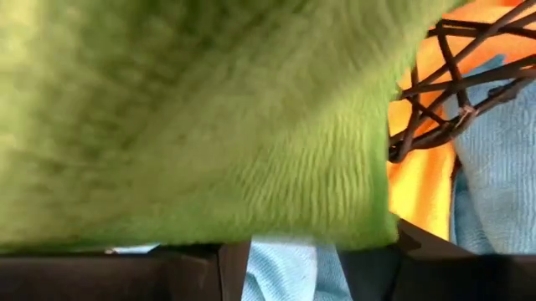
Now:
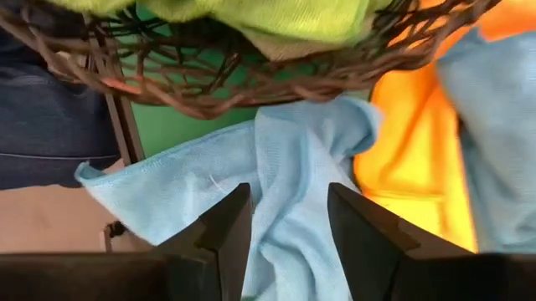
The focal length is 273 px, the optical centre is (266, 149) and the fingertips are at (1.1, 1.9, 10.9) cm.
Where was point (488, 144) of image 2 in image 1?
[480, 203]
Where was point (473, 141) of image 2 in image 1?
[466, 186]
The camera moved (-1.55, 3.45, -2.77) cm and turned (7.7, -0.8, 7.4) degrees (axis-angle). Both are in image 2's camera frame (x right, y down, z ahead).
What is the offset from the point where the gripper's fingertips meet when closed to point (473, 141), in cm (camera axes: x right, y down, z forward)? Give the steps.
In image 1: (466, 186)
Lens distortion: small
With the camera's turn undone = (466, 186) rotated by (-7.7, 0.8, -7.4) degrees = (482, 197)
Parallax in y = 197 - 141 = 56 px
Pixels from centre = 197 - 149 = 48 px
Depth = (focal length · move down - pixels from centre · move ahead) / parallax = (273 · 3.45 - 48 · (-2.77)) / 56 = (941.85 - (-132.96)) / 56 = 1074.81 / 56 = 19.2 cm
Right of the camera ≈ 14.8 cm
Down from the camera ≈ -0.5 cm
Offset = (right, down, depth) - fingertips = (14.8, -0.5, 19.2) - (1.1, 1.9, 10.9) = (13.7, -2.4, 8.3) cm
Would closing now pinch that exact spot? no
